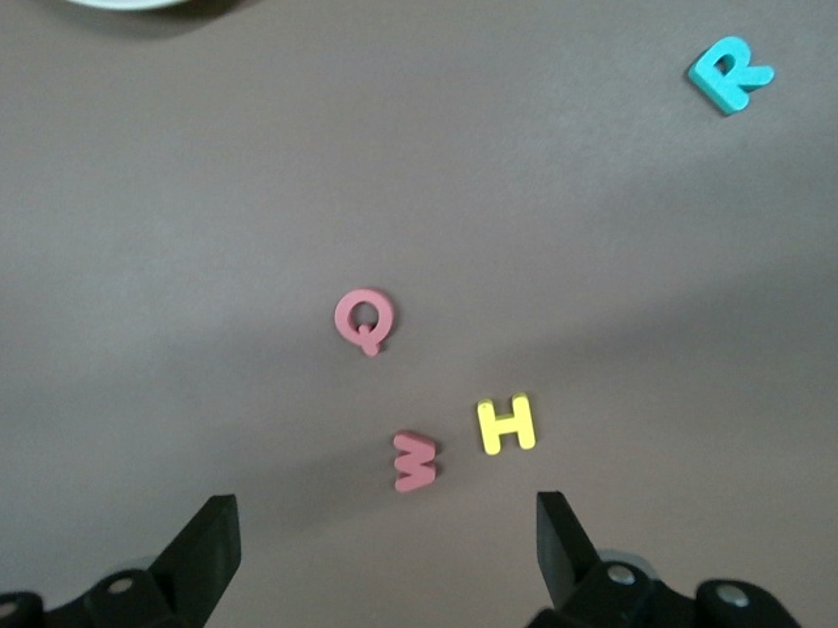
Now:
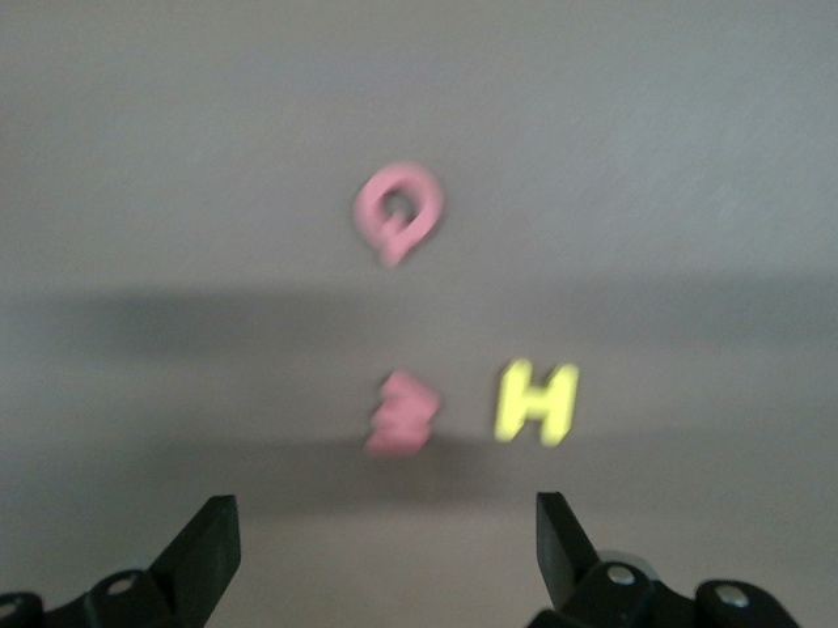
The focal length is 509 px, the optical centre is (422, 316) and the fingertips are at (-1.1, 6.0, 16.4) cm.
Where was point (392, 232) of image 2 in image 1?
[365, 333]
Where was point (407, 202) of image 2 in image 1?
[370, 310]
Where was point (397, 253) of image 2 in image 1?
[374, 345]
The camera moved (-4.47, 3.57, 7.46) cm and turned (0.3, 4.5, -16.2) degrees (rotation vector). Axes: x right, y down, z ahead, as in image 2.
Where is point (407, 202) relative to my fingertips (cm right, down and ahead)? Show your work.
Match in image 1: (370, 310)
Lens distortion: small
With the camera's turn undone = (370, 310) rotated by (-0.3, -4.5, 16.2) degrees = (333, 292)
Disparity in y = 292 − 202 = 90 px
Pixels from centre = 292 − 316 = -24 px
Depth = (focal length × move down − pixels from centre × move ahead) / disparity = (509 × 3.57 − (-24) × 7.46) / 90 = (1817.13 − (-179.04)) / 90 = 1996.17 / 90 = 22.2 cm
Right of the camera = (x − centre x) × depth / focal length = (407 − 422) × 22.2 / 509 = -0.7 cm
Down from the camera = (y − centre y) × depth / focal length = (202 − 316) × 22.2 / 509 = -5.0 cm
From the fingertips = (right, down, depth) − fingertips = (-0.7, -5.0, 22.2) − (-1.1, 6.0, 16.4) = (0.4, -11.0, 5.8) cm
Would closing now pinch that exact spot? no
